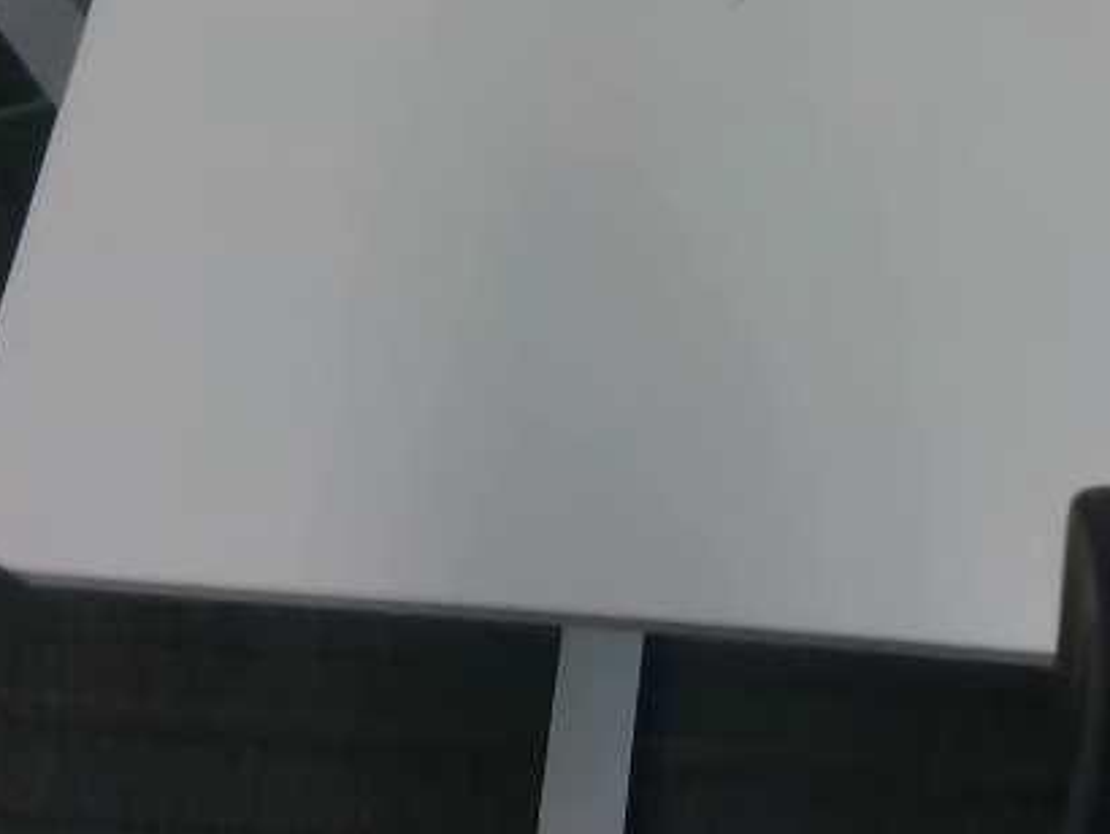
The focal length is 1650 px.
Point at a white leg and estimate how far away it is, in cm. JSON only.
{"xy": [588, 767], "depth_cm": 118.3}
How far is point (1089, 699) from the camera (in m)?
0.10
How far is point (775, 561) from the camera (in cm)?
47.3
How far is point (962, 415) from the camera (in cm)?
49.3
